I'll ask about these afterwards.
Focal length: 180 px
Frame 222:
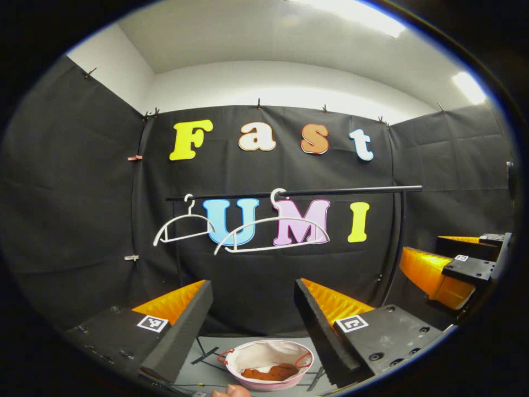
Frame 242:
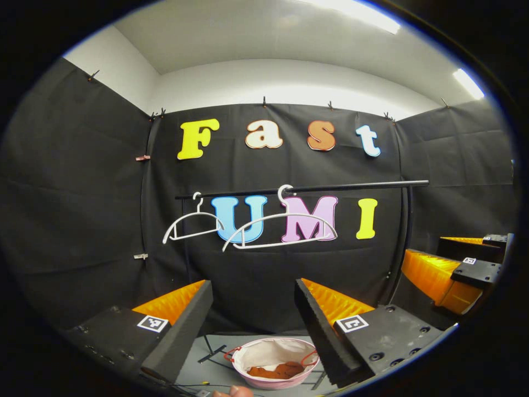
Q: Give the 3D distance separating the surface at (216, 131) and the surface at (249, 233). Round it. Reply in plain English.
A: Straight line: 79 centimetres.
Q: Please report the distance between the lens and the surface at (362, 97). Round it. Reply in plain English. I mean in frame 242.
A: Maybe 110 centimetres.
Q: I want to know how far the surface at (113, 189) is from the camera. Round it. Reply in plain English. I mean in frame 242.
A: About 74 centimetres.
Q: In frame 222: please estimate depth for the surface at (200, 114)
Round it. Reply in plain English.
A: Close to 107 centimetres.
